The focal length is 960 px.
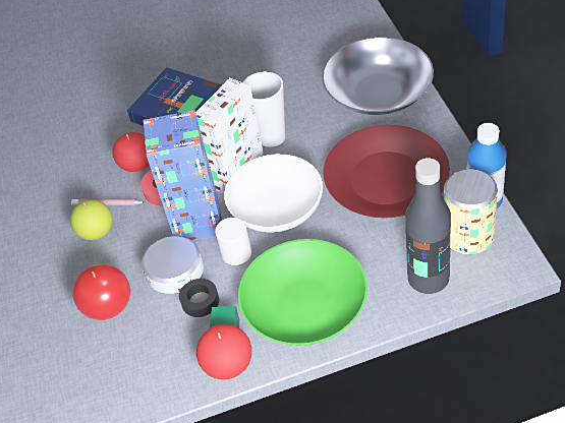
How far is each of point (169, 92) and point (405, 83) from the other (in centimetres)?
40.0

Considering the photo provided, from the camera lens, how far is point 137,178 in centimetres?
155.5

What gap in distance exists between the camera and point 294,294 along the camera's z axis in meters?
1.366

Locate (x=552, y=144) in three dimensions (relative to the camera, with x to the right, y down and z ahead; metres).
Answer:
(0.732, -0.181, 2.570)

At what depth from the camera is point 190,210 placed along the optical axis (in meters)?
1.409

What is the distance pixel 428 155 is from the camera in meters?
1.497

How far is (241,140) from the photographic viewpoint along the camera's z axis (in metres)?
1.470

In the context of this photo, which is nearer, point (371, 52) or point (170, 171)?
point (170, 171)

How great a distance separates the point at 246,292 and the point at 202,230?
0.145 meters

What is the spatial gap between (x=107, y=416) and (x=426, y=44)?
1912mm

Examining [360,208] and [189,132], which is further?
[360,208]

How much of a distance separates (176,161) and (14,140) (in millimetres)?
441

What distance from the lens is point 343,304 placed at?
1.340 metres

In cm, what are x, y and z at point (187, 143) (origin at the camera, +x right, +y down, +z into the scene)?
(-12.8, -9.2, 131.5)

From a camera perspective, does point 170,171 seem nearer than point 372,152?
Yes

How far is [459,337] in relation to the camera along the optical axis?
7.274 feet

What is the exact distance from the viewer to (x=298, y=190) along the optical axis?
148.9 centimetres
